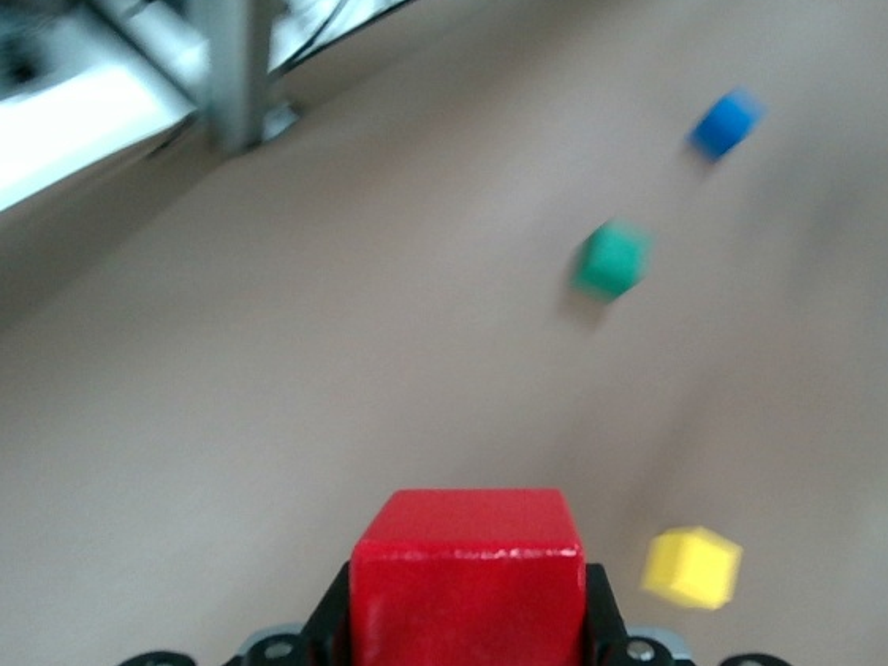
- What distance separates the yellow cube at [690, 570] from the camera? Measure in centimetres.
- roughly 52.2cm
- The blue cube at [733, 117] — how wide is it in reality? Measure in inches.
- roughly 2.1in
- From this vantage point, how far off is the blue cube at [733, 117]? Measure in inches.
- roughly 28.2in
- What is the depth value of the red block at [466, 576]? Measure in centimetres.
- roughly 12.7cm
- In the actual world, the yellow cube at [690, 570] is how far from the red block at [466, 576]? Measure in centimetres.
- roughly 44.7cm
